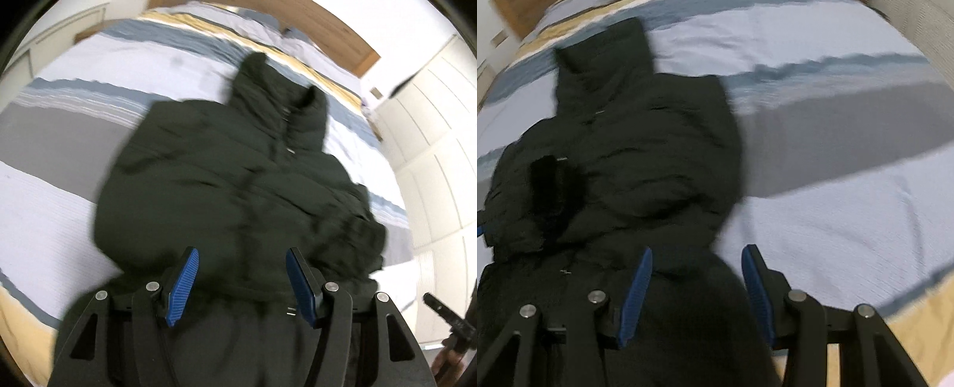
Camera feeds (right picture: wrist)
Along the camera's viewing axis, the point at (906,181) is 28.0cm out.
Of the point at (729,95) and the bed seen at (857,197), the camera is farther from the point at (729,95).
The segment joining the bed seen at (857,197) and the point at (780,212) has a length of 11.1cm.
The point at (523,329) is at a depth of 5.1cm.
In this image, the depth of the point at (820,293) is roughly 24.8cm.
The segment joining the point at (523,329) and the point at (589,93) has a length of 47.7cm.
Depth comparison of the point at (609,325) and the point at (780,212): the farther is the point at (780,212).
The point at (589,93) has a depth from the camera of 41.2cm.
